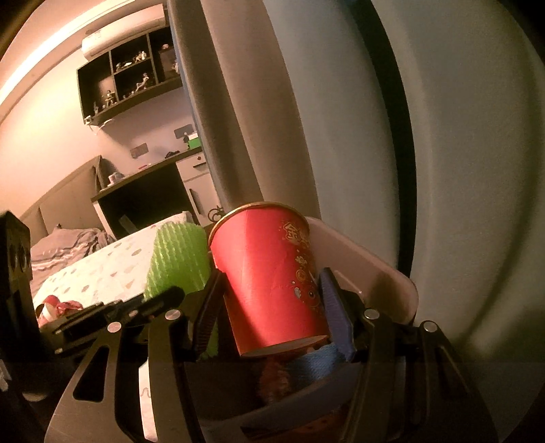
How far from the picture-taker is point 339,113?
0.572ft

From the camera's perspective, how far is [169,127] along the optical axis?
158.6 centimetres

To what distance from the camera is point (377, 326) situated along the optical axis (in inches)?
2.54

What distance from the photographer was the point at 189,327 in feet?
0.224

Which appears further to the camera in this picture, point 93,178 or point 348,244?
point 93,178

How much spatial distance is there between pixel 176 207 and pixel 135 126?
91.0 centimetres

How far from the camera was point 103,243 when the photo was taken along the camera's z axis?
3.659 ft

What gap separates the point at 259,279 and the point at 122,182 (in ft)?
4.854

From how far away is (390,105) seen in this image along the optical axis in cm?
13.2

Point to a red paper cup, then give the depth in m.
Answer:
(269,283), 0.098 m

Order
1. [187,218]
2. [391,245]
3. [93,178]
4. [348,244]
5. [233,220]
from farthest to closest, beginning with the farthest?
[93,178], [187,218], [348,244], [391,245], [233,220]

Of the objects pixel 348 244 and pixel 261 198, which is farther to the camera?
pixel 261 198

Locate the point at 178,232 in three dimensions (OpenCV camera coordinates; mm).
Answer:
(-81, 8, 171)

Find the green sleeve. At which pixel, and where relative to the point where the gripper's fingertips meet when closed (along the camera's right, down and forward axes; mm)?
(177, 259), offset (-75, -8, 23)

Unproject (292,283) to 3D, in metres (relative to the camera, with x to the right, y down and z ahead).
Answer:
(0.010, 0.029, 0.099)

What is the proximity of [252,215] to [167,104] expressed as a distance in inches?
76.88

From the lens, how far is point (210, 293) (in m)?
0.092

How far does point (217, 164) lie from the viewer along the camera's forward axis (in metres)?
0.396

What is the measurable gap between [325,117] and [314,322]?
19.2 cm
